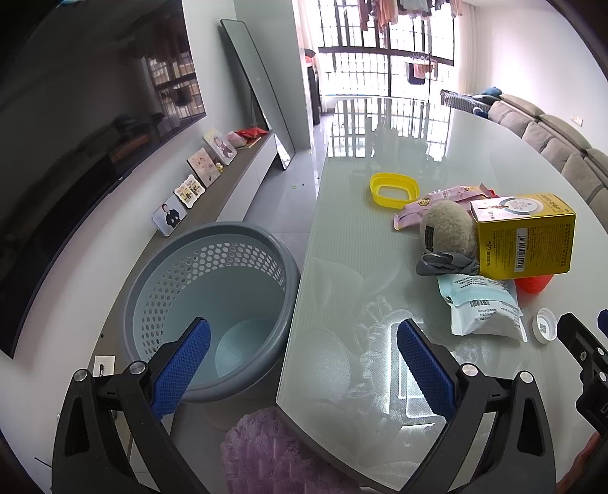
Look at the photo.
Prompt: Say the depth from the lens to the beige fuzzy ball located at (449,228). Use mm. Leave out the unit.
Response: 179

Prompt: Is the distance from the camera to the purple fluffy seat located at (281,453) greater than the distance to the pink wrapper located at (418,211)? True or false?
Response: False.

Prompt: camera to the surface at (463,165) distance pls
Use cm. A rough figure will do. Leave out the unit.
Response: 39

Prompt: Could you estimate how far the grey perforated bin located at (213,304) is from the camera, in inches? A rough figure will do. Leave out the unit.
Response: 17

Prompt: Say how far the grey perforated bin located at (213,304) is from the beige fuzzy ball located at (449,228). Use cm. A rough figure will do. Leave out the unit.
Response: 42

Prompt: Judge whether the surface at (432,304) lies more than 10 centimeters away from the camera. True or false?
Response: True.

